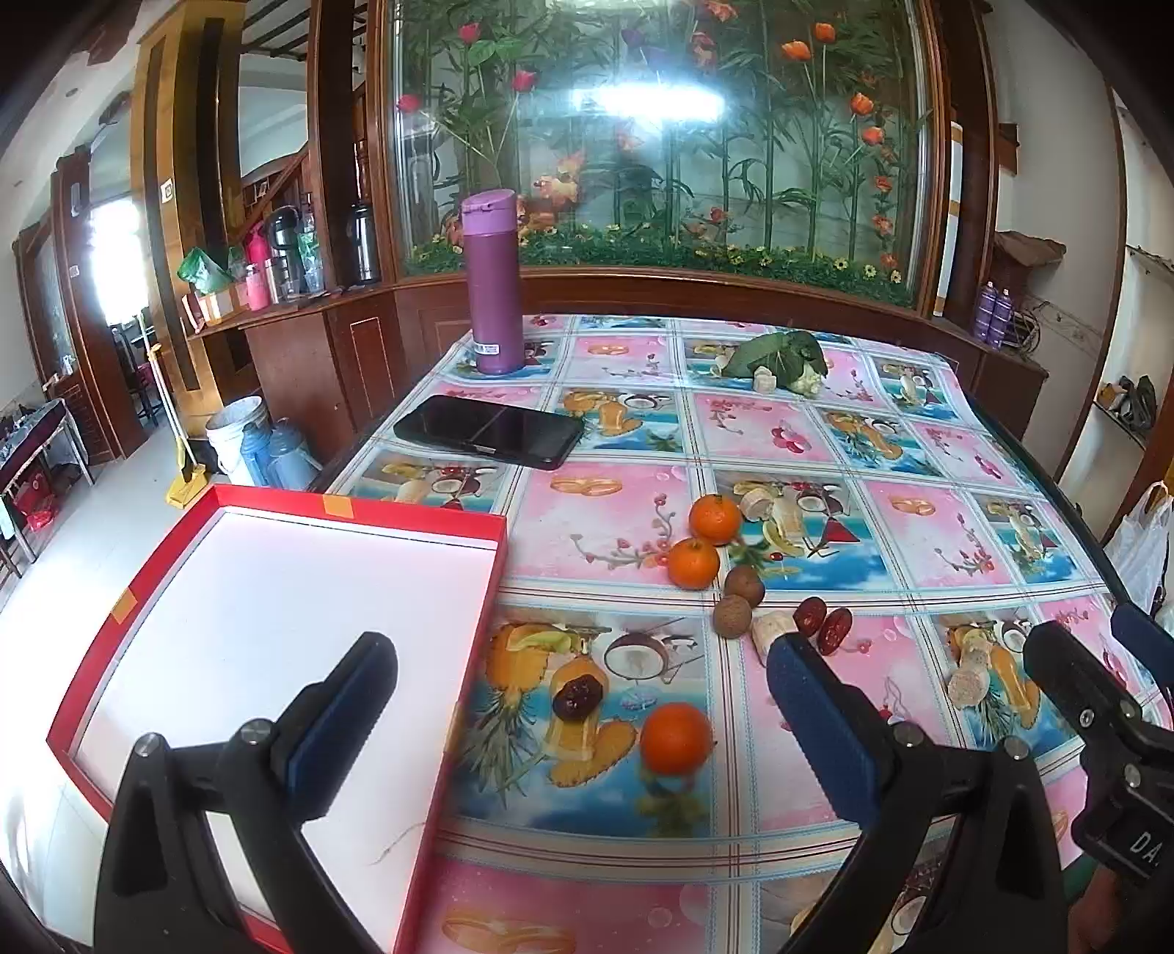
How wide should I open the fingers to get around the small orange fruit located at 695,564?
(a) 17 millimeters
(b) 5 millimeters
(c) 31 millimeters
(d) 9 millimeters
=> c
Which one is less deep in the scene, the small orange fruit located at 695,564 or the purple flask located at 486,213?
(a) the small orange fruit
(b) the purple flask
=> a
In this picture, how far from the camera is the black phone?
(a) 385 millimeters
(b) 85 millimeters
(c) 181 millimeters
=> a
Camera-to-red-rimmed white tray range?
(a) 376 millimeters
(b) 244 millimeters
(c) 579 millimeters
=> b
